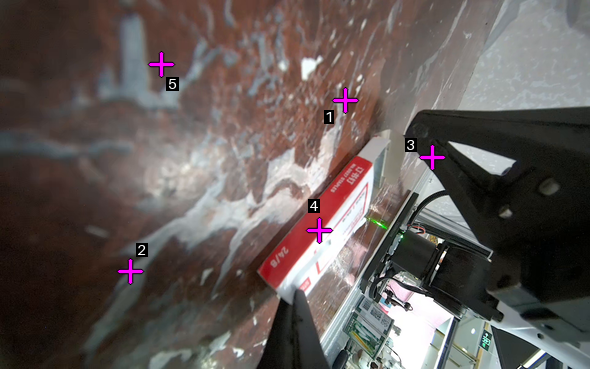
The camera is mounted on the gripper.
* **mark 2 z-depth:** 42 mm
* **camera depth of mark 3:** 120 mm
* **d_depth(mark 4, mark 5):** 52 mm
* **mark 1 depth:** 78 mm
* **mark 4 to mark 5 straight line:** 70 mm
